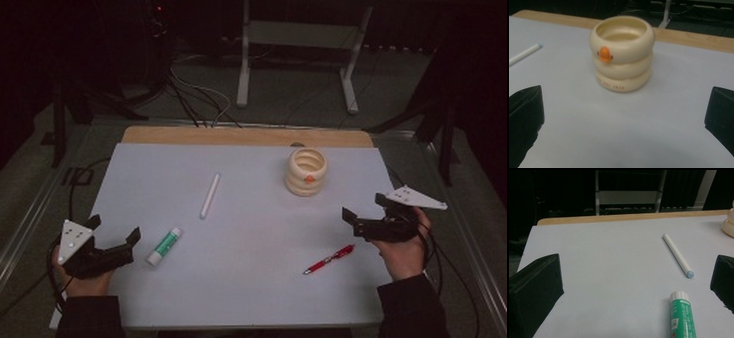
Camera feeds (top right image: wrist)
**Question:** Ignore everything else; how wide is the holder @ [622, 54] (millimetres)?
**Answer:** approx. 90 mm

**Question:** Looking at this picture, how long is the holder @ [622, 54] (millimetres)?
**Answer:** approx. 129 mm

